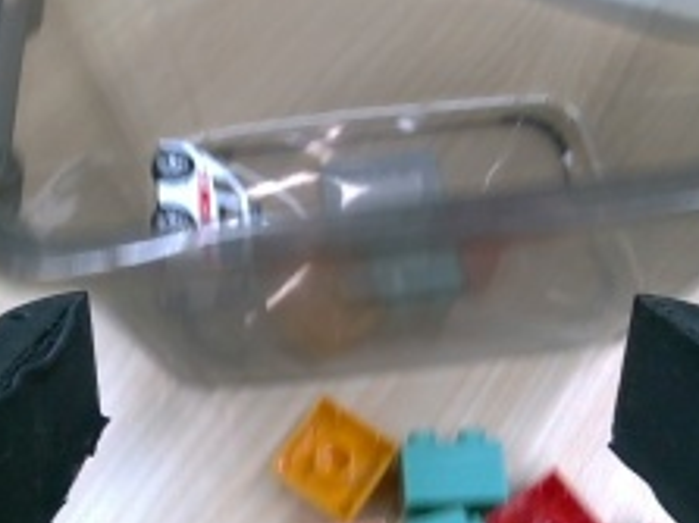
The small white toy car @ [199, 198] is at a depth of 25.2 cm.
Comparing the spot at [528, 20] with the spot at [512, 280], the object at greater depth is the spot at [528, 20].
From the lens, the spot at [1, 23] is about 18.4 cm away.
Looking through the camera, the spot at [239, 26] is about 36.0 cm away.
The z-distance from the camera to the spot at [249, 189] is 30.5 cm.
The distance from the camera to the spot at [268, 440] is 24.9 cm.
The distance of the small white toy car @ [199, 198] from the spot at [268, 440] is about 9.4 cm.
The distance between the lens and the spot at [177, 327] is 19.5 cm.
